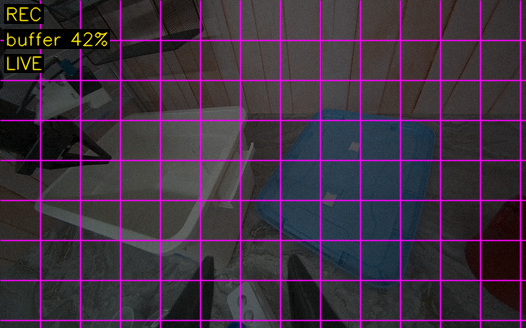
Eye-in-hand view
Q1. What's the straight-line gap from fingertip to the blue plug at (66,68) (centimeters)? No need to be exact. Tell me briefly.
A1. The distance separating the blue plug at (66,68) from the fingertips is 33cm.

